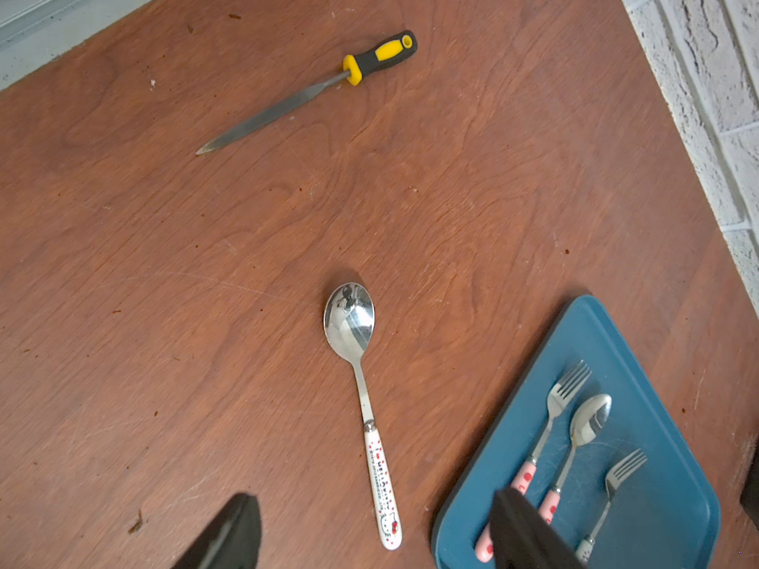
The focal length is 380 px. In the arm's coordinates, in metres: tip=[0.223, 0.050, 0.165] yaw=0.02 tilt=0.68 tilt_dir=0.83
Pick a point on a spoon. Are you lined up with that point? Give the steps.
Spoon: at (351, 314)
Where the gripper would land, going straight down: (252, 372)
Offset right in the picture ≈ 0.060 m
Offset up in the picture ≈ 0.032 m
Picture right, in the arm's axes = (cos(yaw), sin(yaw)) = (cos(0.02), sin(0.02)) = (1.000, 0.020)
Picture up, in the arm's axes = (-sin(yaw), cos(yaw)) = (-0.020, 1.000)
Move = offset right × picture right + offset up × picture up = 0.060 × (1.000, 0.020) + 0.032 × (-0.020, 1.000) = (0.059, 0.033) m
Goal = tip + move = (0.223, 0.050) + (0.059, 0.033) = (0.282, 0.083) m
Distance to move = √(0.059² + 0.033²) = 0.068 m
Lined up (within 0.02 m)? 0.068 ≥ 0.02, so no
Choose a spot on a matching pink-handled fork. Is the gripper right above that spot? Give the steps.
Matching pink-handled fork: at (563, 390)
Where the gripper would land, going straight down: (252, 372)
Offset right in the picture ≈ 0.281 m
Offset up in the picture ≈ -0.045 m
Picture right, in the arm's axes = (cos(yaw), sin(yaw)) = (cos(0.02), sin(0.02)) = (1.000, 0.020)
Picture up, in the arm's axes = (-sin(yaw), cos(yaw)) = (-0.020, 1.000)
Move = offset right × picture right + offset up × picture up = 0.281 × (1.000, 0.020) + (-0.045) × (-0.020, 1.000) = (0.282, -0.039) m
Goal = tip + move = (0.223, 0.050) + (0.282, -0.039) = (0.505, 0.011) m
Distance to move = √(0.282² + (-0.039)²) = 0.285 m
Lined up (within 0.02 m)? 0.285 ≥ 0.02, so no
